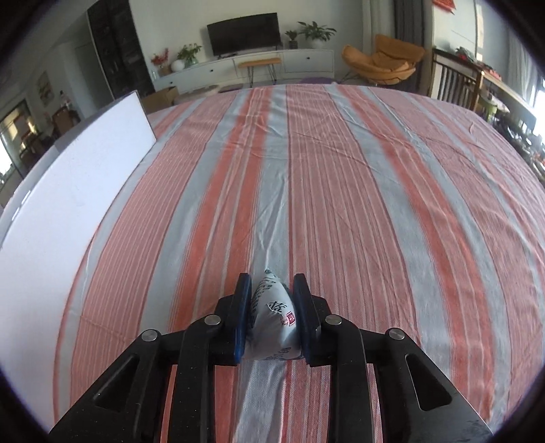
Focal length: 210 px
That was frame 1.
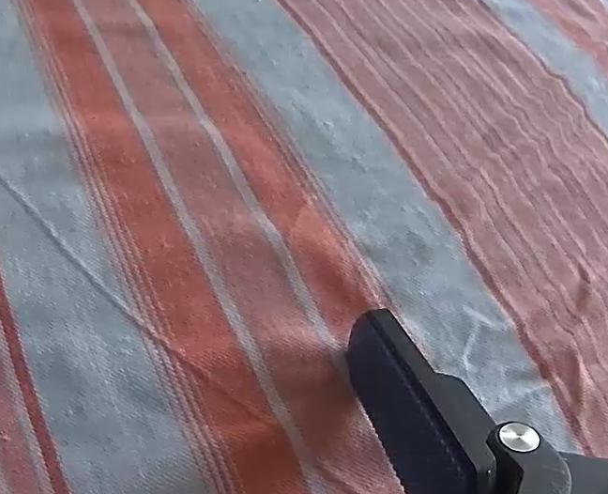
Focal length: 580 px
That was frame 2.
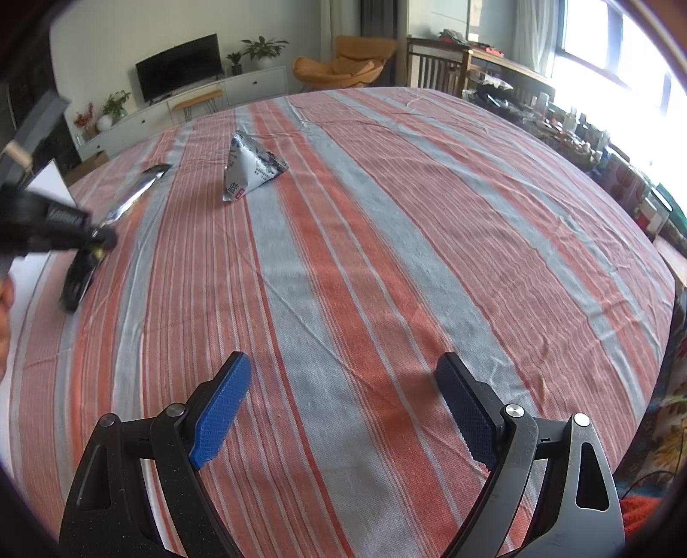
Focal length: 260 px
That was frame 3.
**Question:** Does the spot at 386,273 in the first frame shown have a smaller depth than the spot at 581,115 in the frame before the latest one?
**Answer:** Yes

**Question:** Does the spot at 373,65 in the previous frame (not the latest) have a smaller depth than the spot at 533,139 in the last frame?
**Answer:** Yes

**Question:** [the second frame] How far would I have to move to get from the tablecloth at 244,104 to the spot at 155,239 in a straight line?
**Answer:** About 4.9 centimetres

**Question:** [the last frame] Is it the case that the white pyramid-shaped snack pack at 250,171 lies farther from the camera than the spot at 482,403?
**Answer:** Yes

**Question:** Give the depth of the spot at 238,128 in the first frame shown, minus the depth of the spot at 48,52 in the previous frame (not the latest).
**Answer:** 10.0 centimetres

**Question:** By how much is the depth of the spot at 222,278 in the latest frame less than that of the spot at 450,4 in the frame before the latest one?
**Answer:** 5.0 centimetres

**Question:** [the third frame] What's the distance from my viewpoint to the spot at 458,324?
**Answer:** About 12.7 centimetres

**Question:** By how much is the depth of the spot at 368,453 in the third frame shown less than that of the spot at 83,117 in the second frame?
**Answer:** 4.9 centimetres

